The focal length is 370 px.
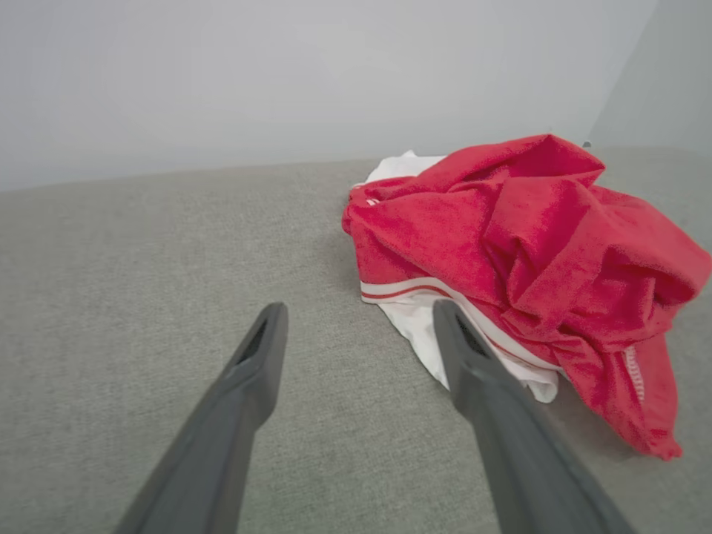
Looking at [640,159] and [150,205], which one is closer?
[150,205]

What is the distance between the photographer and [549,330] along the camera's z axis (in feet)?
0.584

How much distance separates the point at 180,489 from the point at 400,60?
538 millimetres

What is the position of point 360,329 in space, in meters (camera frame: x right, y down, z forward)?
(0.003, 0.039, 0.227)

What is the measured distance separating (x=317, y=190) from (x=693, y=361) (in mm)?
309

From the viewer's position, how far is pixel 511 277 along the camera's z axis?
0.196 m

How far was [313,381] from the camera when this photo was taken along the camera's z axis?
7.97 inches

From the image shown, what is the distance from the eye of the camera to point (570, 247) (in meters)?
0.170

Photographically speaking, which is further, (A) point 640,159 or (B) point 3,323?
(A) point 640,159

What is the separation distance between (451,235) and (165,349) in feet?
0.584

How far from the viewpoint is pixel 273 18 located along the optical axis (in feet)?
1.331

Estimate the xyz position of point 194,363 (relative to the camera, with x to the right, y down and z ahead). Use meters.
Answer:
(-0.090, 0.054, 0.206)

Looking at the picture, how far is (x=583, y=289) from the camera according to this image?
0.166 metres

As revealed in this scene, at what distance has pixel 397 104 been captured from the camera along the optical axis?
52.8 centimetres

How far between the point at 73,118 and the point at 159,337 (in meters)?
0.361

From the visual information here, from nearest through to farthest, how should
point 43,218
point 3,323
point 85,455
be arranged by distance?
point 85,455
point 3,323
point 43,218

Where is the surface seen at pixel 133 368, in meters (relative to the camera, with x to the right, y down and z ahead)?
(-0.123, 0.056, 0.203)

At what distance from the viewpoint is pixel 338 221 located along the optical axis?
30.3 centimetres

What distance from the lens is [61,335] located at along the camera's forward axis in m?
0.216

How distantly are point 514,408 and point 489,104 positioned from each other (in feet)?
2.023

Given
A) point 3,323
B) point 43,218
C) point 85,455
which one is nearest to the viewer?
point 85,455

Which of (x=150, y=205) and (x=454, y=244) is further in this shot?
(x=150, y=205)

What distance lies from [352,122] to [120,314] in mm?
410
